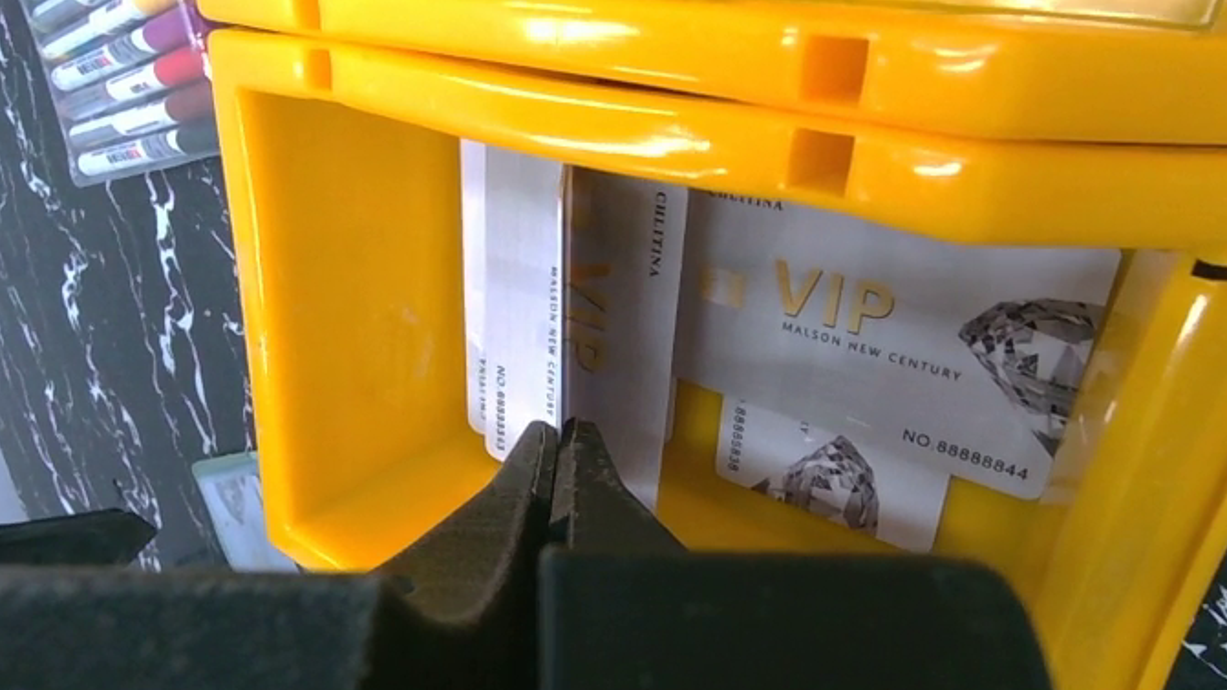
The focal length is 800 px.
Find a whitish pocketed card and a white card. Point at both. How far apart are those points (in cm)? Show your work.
Whitish pocketed card: at (790, 460), depth ≈ 18.9 cm
White card: at (472, 286), depth ≈ 20.1 cm
Difference across the image ≈ 8.8 cm
Depth difference = 20.1 - 18.9 = 1.2 cm
Total distance = sqrt(difference across the image^2 + depth difference^2) = sqrt(8.8^2 + 1.2^2) = 8.9 cm
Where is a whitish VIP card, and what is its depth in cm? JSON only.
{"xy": [629, 209], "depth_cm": 17.0}
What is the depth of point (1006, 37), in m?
0.073
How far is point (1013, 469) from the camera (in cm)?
15.7
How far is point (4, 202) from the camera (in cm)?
45.5
